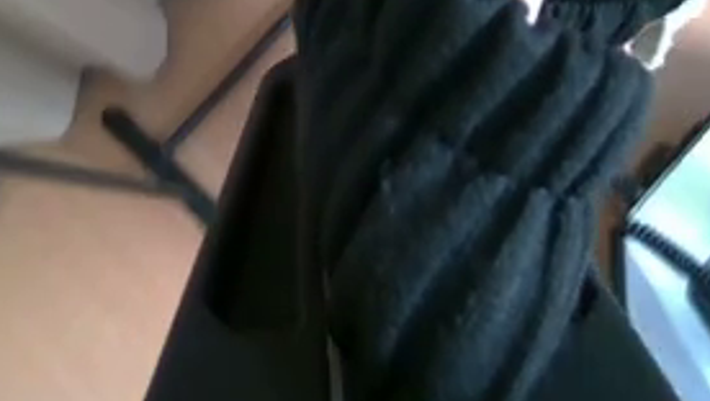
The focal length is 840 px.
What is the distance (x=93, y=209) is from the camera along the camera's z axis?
1263 mm

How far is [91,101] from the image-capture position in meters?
1.280

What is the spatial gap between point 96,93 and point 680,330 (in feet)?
2.893

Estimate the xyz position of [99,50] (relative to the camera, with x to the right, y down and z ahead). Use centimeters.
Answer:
(-35.6, -21.0, 113.0)

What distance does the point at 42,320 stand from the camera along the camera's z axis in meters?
1.258

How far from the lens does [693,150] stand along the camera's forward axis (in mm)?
1002

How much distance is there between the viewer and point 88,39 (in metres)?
1.088

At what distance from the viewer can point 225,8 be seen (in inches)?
49.56

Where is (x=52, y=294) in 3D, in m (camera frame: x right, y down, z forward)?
(-0.457, 0.140, 1.260)

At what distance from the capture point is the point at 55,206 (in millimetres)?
1273

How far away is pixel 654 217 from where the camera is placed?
1.002m

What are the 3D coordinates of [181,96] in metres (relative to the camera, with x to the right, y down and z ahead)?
(-0.266, -0.161, 1.259)

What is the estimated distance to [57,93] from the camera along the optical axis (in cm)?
120.4
